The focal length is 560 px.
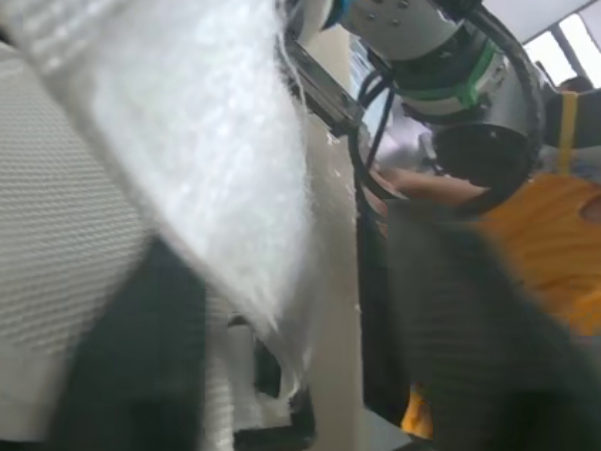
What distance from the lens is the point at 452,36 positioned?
0.276 m

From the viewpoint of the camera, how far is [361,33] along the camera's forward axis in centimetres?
28.3

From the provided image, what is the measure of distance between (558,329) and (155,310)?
46 millimetres

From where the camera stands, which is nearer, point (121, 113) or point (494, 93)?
point (121, 113)

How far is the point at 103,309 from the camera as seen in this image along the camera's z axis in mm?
65

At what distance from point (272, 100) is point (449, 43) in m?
0.236

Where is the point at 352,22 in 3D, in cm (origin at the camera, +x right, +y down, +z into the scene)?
(2.6, -10.1, 27.6)

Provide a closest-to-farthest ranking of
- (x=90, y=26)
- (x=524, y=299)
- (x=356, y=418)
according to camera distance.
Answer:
(x=90, y=26)
(x=524, y=299)
(x=356, y=418)

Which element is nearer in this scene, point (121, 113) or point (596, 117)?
point (121, 113)

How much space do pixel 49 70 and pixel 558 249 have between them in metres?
1.014

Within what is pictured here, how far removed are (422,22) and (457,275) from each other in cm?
22.1

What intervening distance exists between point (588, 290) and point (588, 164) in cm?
64.4

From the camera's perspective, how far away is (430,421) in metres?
0.074

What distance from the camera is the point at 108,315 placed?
0.064m

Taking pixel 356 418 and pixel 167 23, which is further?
pixel 356 418

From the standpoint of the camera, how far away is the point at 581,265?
0.935m

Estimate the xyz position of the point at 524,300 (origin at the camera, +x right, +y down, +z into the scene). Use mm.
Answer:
(27, 9, 71)

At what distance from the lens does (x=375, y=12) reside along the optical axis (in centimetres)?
26.5

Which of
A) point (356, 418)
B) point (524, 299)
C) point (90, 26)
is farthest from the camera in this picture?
point (356, 418)

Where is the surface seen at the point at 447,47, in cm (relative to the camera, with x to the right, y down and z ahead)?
(7.4, -9.0, 28.3)

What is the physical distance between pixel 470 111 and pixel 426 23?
0.237 ft

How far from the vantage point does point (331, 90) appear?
19.3 cm

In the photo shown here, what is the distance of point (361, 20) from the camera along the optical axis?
273 millimetres
